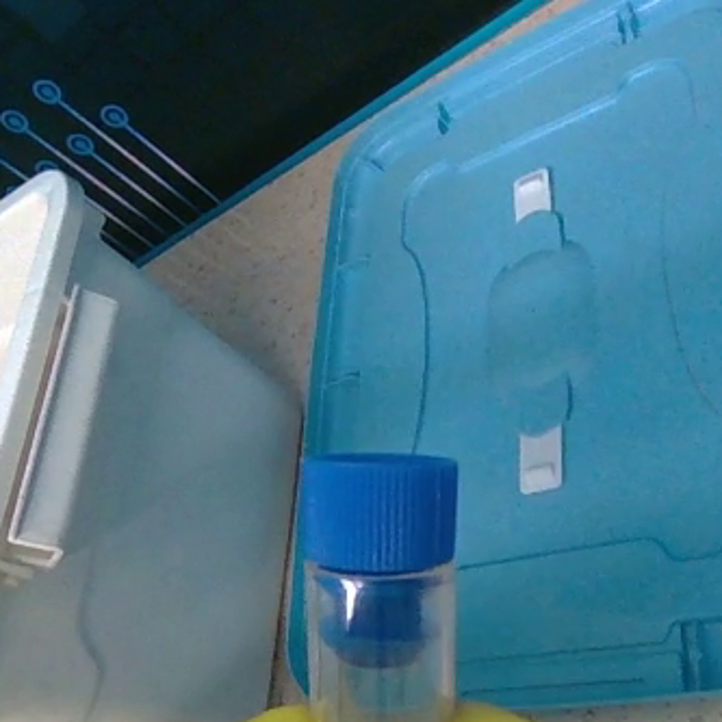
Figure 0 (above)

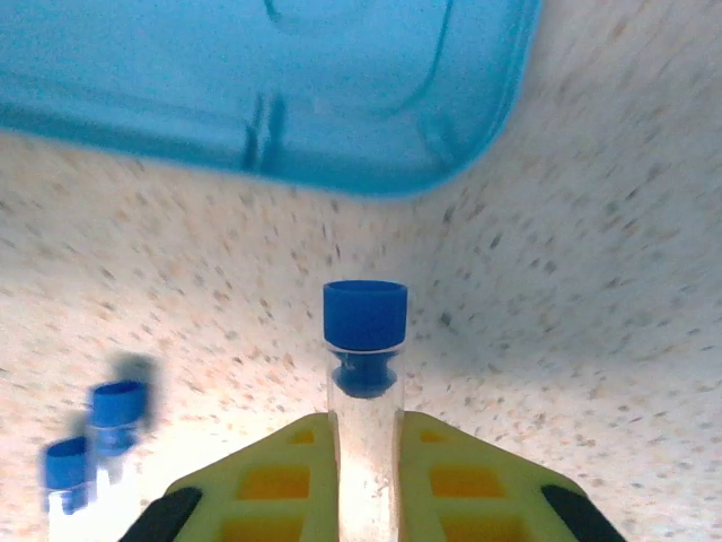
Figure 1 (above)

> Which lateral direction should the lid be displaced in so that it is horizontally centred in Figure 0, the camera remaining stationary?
left
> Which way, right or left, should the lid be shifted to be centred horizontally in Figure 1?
right
